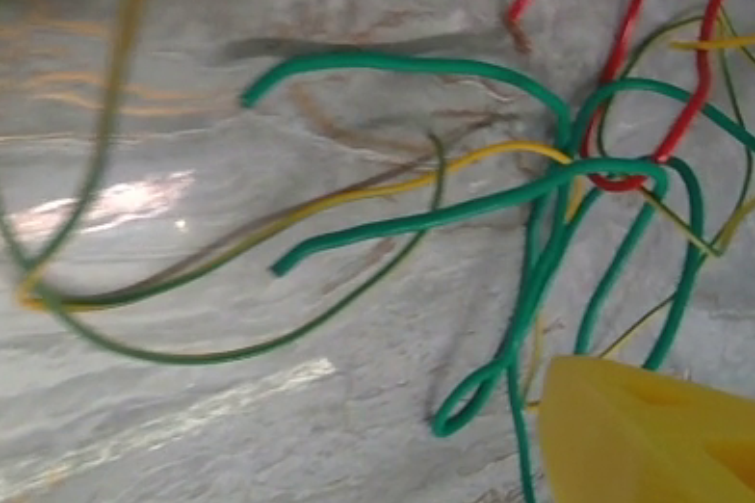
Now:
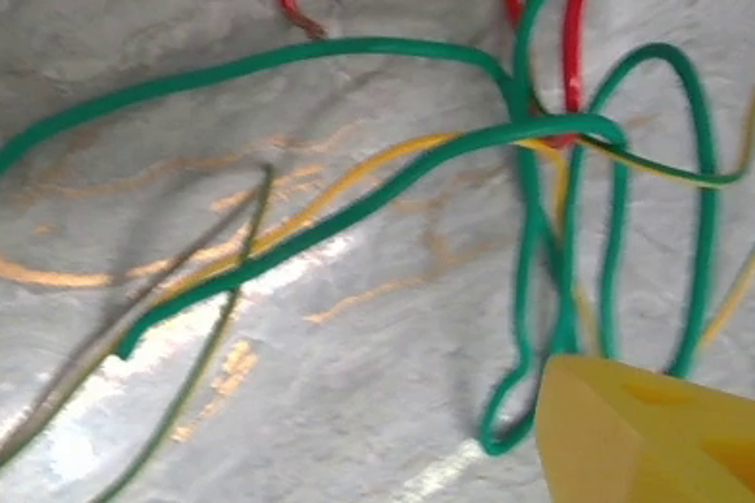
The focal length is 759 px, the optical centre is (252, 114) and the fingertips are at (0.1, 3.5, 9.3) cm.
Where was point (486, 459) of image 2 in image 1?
[428, 437]
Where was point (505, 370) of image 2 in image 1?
[477, 365]
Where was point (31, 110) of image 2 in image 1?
out of view
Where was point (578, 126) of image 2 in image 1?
[647, 170]
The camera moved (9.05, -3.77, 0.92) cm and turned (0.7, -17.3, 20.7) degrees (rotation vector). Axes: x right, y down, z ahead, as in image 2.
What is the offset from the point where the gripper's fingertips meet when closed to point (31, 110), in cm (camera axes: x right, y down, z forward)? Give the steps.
Same point in image 1: out of view, so can't triangulate
Estimated depth: about 12.3 cm
Right of the camera = (x - centre x) * depth / focal length = (31 - 252) * 12.3 / 759 = -3.6 cm
Down from the camera = (y - centre y) * depth / focal length = (110 - 114) * 12.3 / 759 = -0.1 cm
From the fingertips = (right, down, depth) - fingertips = (-3.6, -0.1, 12.3) - (0.1, 3.5, 9.3) = (-3.7, -3.6, 3.0) cm
Between the fingers? no
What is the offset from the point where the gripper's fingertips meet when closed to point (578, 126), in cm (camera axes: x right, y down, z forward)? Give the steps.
Same point in image 1: (647, 170)
Lens distortion: small
Corrected for the turn = (647, 170) rotated by (-0.7, 17.3, -20.7) degrees = (994, -33)
Parallax in x = 994 - 578 = 416 px
Pixels from centre = 994 - 252 = 742 px
Depth = (focal length * move right - pixels from centre * move ahead) / parallax = (759 * 9.05 - 742 * 0.92) / 416 = (6868.95 - 682.64) / 416 = 6186.31 / 416 = 14.9 cm
Right of the camera = (x - centre x) * depth / focal length = (578 - 252) * 14.9 / 759 = 6.4 cm
Down from the camera = (y - centre y) * depth / focal length = (126 - 114) * 14.9 / 759 = 0.2 cm
From the fingertips = (right, down, depth) - fingertips = (6.4, 0.2, 14.9) - (0.1, 3.5, 9.3) = (6.3, -3.3, 5.6) cm
Between the fingers? no
